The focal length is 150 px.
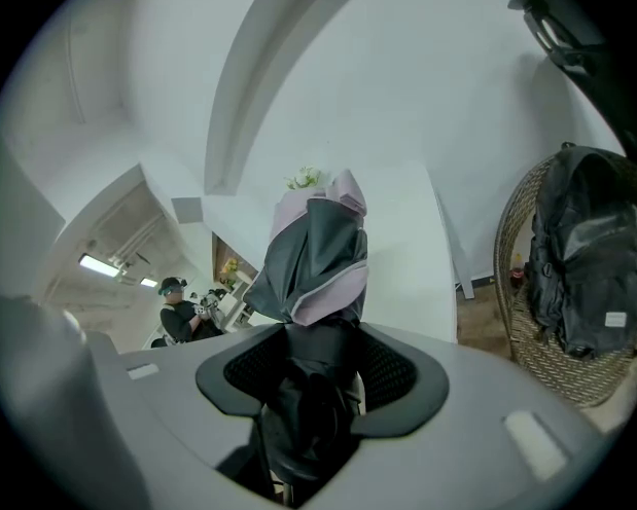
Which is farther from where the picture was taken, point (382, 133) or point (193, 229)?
point (193, 229)

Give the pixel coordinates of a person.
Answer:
(180,313)

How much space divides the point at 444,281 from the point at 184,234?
11.390ft

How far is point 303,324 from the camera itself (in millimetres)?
96

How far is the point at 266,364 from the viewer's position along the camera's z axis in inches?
3.36

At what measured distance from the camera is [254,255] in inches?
44.25

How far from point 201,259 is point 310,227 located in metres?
4.09

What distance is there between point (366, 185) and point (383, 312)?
515 mm

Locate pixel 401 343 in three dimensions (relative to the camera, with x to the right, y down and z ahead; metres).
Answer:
(0.047, 0.051, 0.076)

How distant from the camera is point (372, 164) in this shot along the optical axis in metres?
0.50

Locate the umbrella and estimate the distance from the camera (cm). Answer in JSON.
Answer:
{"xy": [315, 257], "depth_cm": 9.8}

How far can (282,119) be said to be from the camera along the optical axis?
49.0 cm

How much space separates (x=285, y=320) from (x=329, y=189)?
100mm

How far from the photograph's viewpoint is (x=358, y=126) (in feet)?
1.38

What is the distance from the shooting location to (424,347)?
6.9 cm

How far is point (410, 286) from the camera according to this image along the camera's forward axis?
0.21m

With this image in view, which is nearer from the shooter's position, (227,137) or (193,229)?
(227,137)

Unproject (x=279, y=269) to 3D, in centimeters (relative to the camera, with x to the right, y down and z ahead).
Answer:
(-2.6, 1.0, 10.3)

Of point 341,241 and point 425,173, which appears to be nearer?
point 341,241
